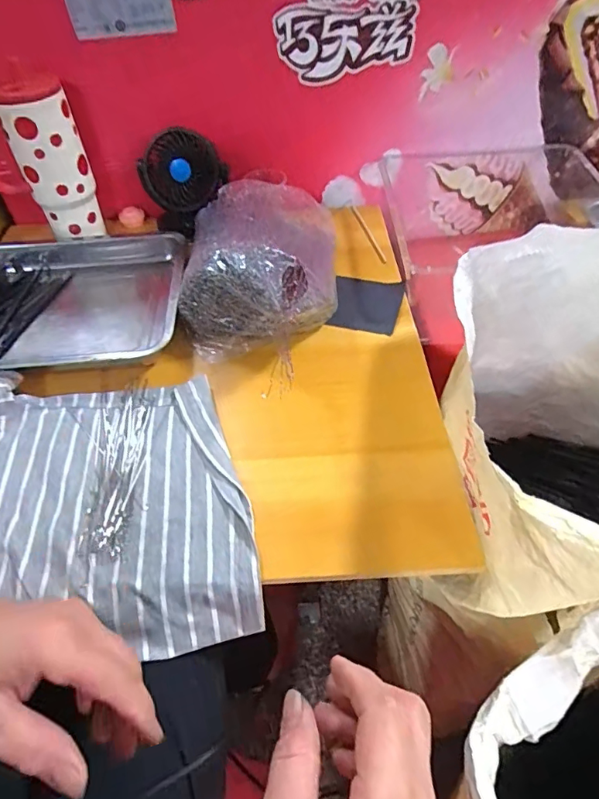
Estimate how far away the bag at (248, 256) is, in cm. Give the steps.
Endpoints: (245, 178), (245, 351)
True size ≈ 21.5 cm
Size in the image = 351 - 178 = 173 px
Focal length ≈ 500 px
Depth = focal length × true size / size in the image = 500 × 21.5 / 173 = 62.1 cm
